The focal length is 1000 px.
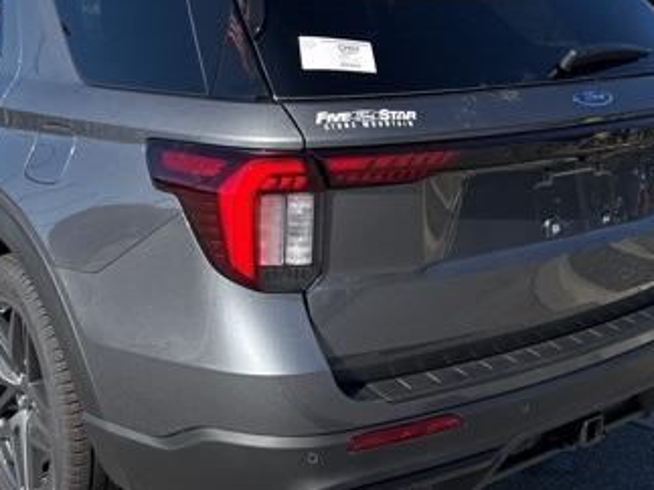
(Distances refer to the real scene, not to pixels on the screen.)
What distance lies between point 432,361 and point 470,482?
32cm

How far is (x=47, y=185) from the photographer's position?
103 inches

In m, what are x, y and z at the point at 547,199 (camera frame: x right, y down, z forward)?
(0.55, -0.11, 2.51)

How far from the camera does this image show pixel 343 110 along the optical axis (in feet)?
7.17

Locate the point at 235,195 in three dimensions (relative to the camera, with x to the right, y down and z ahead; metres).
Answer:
(-0.20, -0.11, 2.14)

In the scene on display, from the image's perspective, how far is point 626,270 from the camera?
2.78 m

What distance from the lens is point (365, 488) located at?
229 cm

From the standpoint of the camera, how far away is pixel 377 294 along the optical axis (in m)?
2.25

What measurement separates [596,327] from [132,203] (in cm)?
126

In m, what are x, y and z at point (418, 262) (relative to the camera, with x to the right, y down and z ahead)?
(0.21, 0.04, 2.29)

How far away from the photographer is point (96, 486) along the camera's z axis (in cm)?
276

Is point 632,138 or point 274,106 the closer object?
point 274,106

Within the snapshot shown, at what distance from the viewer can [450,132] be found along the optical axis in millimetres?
2271

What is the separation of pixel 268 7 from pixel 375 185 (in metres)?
0.49

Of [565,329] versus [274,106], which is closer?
[274,106]

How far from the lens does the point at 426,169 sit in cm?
225

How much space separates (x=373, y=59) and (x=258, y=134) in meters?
0.38

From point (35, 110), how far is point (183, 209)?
757 mm

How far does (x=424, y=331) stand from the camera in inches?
91.8

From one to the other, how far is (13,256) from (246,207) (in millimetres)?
1048

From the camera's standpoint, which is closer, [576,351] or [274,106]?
[274,106]
